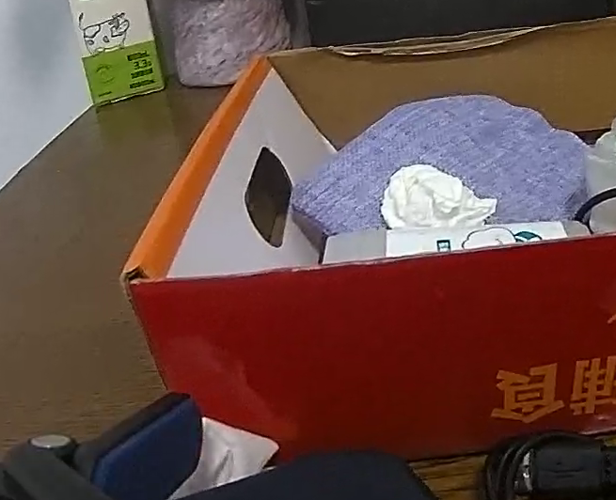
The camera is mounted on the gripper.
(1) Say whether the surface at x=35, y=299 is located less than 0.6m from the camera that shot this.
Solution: yes
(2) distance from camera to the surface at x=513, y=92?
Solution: 368mm
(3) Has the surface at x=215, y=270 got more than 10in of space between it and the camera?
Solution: no
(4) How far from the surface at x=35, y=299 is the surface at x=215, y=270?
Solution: 169mm
